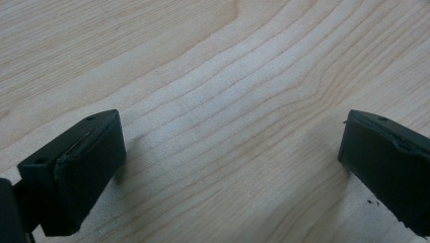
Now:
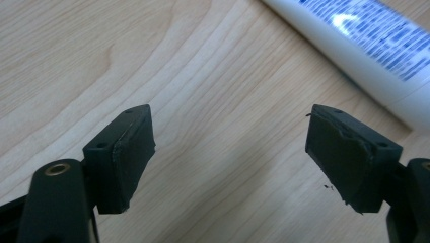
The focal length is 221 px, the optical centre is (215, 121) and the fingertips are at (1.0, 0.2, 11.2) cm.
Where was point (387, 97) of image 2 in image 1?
out of view
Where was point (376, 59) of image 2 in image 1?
out of view
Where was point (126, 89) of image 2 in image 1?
[256, 38]
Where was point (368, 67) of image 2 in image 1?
out of view
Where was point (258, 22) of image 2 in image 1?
out of view
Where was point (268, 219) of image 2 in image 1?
out of view
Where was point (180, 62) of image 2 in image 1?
[314, 18]
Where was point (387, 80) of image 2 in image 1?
out of view
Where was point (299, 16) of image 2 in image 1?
out of view
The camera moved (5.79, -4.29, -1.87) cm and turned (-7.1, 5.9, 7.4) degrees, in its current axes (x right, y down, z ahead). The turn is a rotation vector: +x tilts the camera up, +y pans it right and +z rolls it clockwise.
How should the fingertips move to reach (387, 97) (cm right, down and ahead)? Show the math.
Match in image 1: out of view, so can't triangulate
Depth by eye ≈ 12.4 cm
Right of the camera ≈ 9.8 cm
Down from the camera ≈ -1.4 cm
Offset = (right, down, depth) - fingertips = (9.8, -1.4, 12.4) - (1.0, 0.2, 11.2) = (8.8, -1.6, 1.2) cm
If I closed now, would that point be between the fingertips? no
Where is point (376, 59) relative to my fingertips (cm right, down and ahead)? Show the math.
Match in image 1: out of view, so can't triangulate
Depth by eye ≈ 12.0 cm
Right of the camera ≈ 8.9 cm
Down from the camera ≈ -3.4 cm
Offset = (right, down, depth) - fingertips = (8.9, -3.4, 12.0) - (1.0, 0.2, 11.2) = (7.9, -3.6, 0.8) cm
If I closed now, would that point be between the fingertips? no
